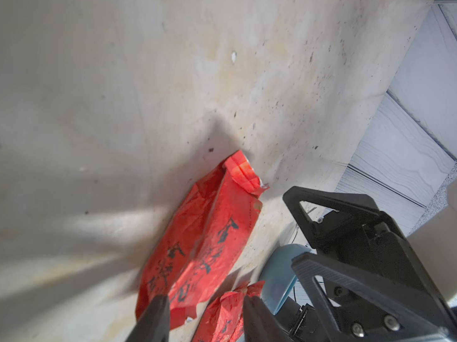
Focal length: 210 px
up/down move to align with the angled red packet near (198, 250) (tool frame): 0.02 m up
